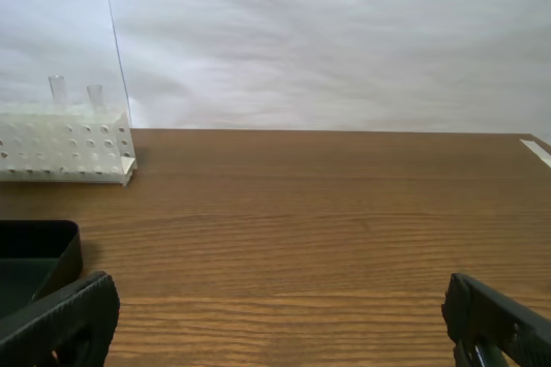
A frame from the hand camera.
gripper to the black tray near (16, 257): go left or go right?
The black tray? left.
